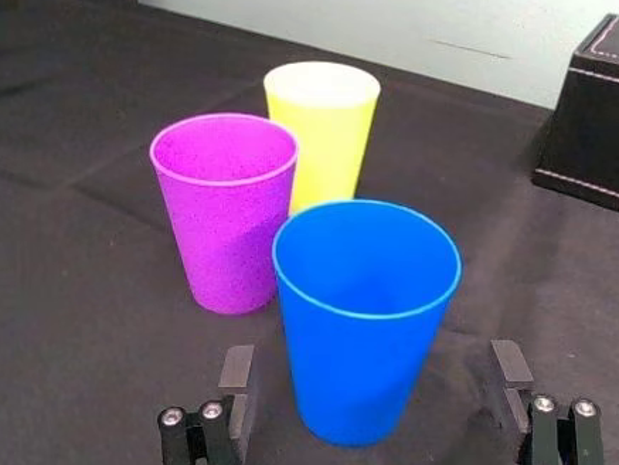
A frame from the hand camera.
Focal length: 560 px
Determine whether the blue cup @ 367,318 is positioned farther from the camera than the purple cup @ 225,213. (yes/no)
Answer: no
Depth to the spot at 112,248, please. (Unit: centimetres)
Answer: 31.2
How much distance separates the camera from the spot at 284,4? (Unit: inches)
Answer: 35.5
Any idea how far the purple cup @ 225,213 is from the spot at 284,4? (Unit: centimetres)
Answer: 76.3
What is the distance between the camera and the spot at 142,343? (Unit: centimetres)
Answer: 25.8
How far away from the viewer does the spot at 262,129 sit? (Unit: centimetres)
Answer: 26.9
